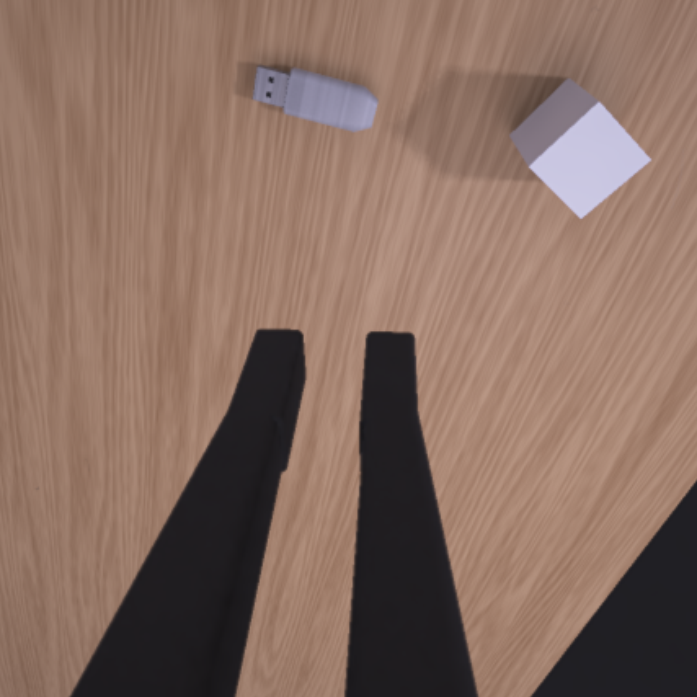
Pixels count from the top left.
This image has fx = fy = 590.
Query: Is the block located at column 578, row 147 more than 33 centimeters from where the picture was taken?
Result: no
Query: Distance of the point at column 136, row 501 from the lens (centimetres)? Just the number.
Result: 36.2
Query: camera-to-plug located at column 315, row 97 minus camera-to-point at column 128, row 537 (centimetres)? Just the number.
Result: -17.2
